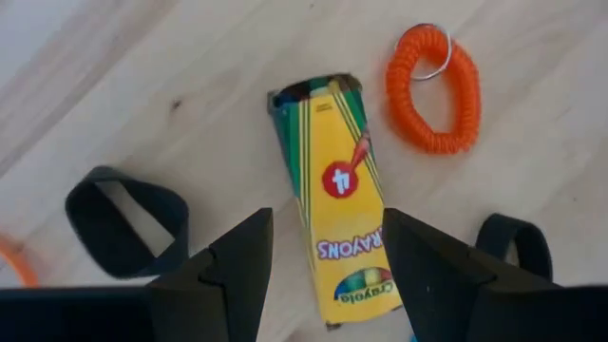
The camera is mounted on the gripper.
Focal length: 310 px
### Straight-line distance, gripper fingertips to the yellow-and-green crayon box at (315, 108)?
1.8 inches

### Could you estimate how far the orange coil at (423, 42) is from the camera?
5.3 inches

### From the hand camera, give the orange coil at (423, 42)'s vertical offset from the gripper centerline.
up by 2.4 inches

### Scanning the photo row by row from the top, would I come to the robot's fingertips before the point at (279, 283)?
yes

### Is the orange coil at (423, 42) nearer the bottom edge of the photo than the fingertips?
no

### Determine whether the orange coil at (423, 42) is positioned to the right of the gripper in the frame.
yes

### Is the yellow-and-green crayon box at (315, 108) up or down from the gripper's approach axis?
up

